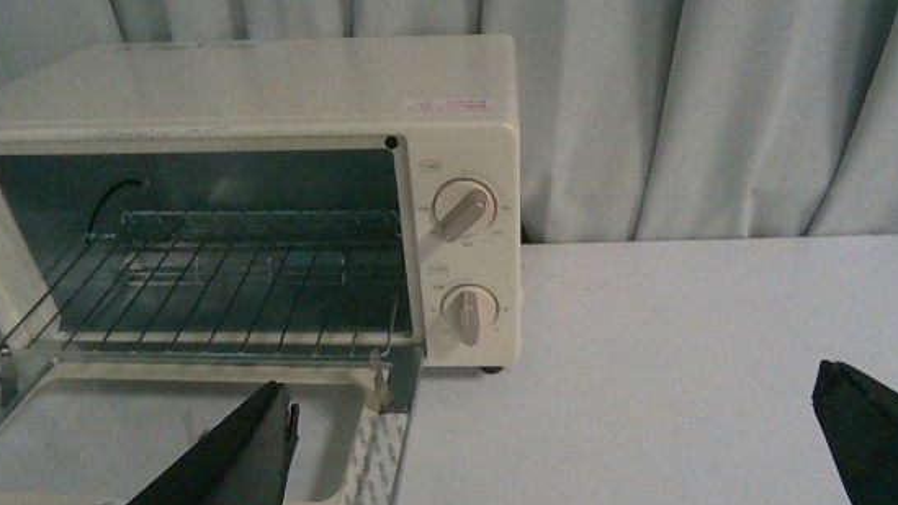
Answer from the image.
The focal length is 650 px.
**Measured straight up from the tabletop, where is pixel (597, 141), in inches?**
4.2

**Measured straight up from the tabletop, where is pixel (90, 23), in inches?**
8.6

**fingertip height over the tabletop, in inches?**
10.5

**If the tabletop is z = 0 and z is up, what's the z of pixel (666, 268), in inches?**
0.0

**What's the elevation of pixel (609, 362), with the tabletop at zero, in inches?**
0.0

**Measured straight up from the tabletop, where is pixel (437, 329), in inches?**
2.5

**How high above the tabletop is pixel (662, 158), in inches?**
3.7

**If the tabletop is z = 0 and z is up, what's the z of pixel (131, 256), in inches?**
2.1

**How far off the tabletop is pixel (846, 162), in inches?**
3.5

